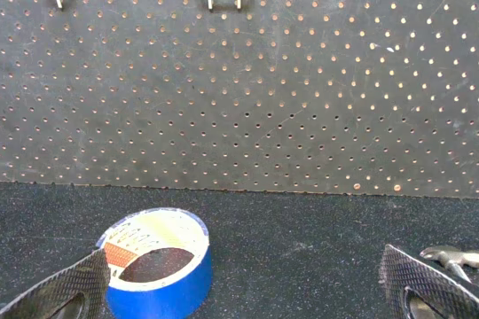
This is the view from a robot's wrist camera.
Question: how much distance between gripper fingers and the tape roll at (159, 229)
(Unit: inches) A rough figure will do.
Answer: 8 inches

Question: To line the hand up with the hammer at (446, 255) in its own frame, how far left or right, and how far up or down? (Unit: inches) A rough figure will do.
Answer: 8 inches to the right, 6 inches down

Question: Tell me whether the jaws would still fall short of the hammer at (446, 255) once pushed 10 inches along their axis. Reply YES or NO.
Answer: NO

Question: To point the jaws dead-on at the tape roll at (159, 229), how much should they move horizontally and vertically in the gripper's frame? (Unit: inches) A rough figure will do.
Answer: 3 inches to the left, 5 inches down

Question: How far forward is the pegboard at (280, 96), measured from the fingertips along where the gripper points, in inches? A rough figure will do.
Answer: 10 inches

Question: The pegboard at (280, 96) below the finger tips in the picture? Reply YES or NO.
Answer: NO

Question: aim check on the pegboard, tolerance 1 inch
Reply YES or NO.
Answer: NO

